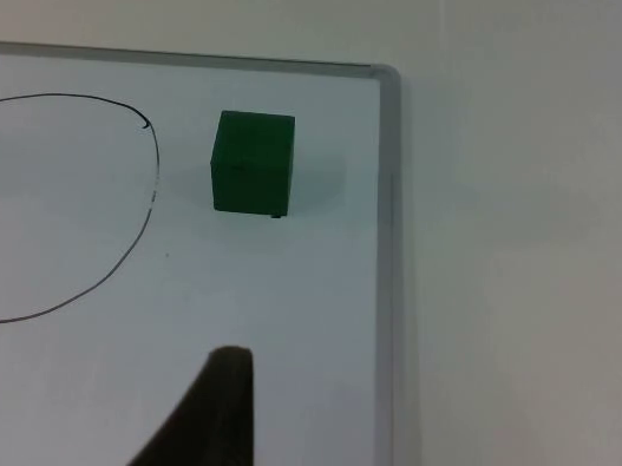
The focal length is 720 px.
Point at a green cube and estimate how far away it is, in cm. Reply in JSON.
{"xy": [251, 163], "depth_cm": 44.8}
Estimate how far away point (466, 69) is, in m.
0.598
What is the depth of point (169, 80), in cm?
58.0
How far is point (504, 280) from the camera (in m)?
0.455
